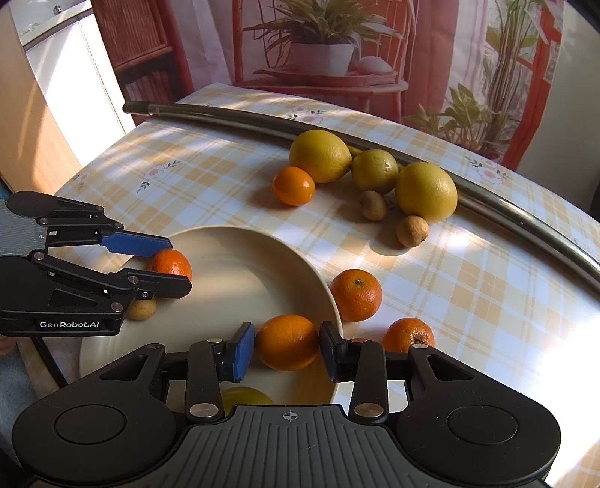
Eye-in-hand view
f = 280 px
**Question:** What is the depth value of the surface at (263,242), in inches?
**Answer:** Approximately 8.5 inches.

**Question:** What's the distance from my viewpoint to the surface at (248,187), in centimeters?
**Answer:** It's roughly 29.3 centimeters from the lens.

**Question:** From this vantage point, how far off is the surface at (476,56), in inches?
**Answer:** 17.0 inches.

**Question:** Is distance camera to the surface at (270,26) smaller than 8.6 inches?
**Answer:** no

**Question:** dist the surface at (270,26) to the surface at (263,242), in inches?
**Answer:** Somewhere around 21.6 inches.

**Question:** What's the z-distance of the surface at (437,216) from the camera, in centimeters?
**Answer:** It's 21.8 centimeters away.

